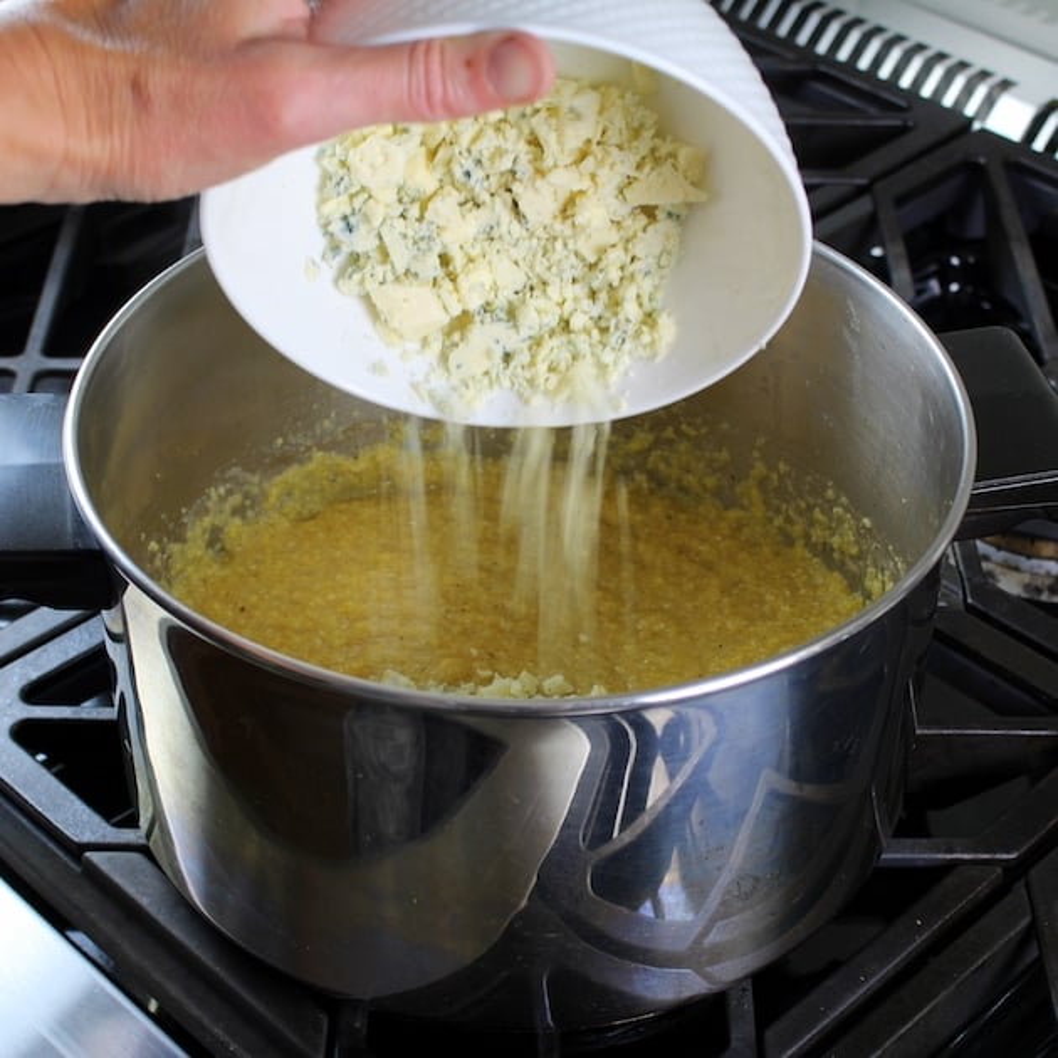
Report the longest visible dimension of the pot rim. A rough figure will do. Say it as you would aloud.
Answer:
twenty-two centimetres
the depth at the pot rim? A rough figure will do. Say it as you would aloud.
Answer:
fifty-six centimetres
